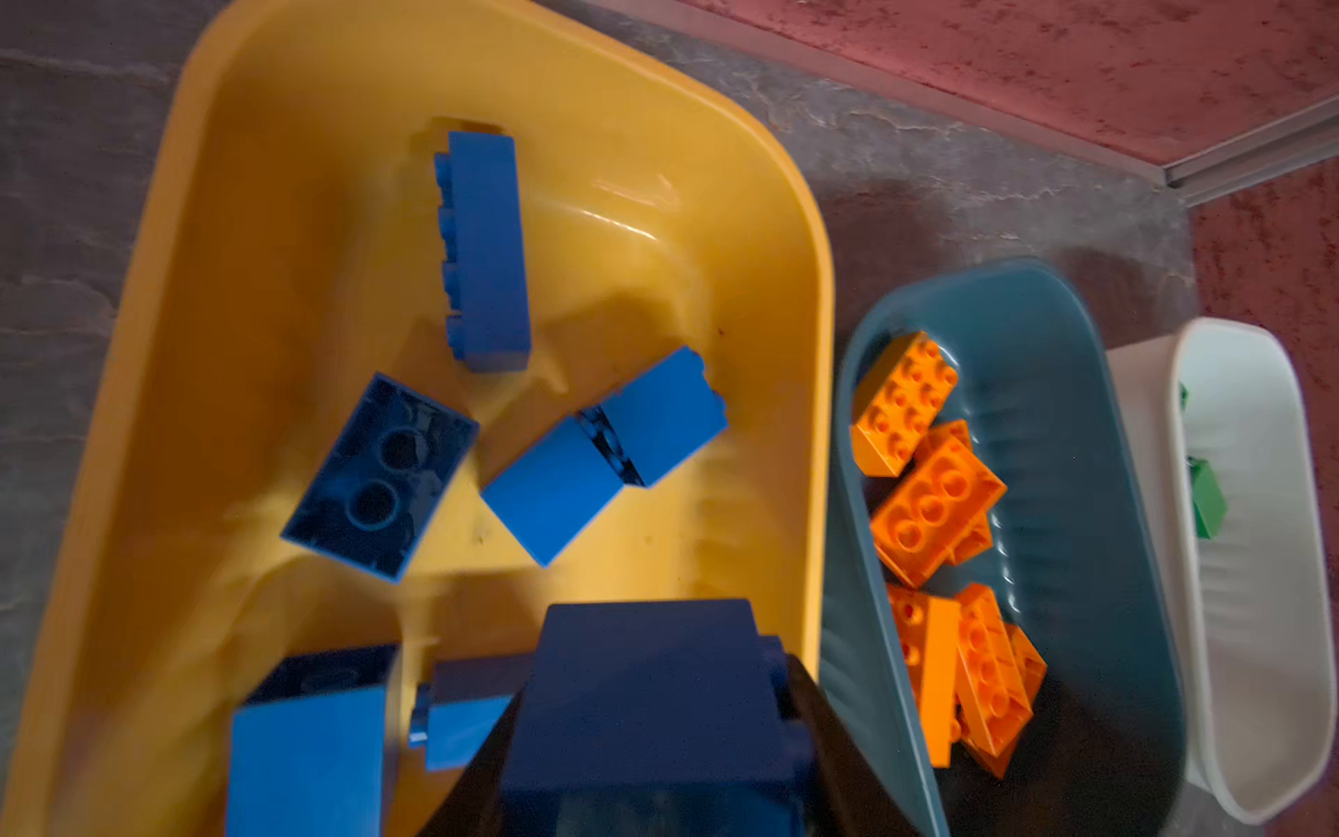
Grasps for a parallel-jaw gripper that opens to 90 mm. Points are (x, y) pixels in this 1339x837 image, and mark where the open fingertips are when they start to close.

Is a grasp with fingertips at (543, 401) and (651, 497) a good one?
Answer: Yes

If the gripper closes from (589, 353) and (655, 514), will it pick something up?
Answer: Yes

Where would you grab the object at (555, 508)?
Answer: [[558, 382], [642, 513]]

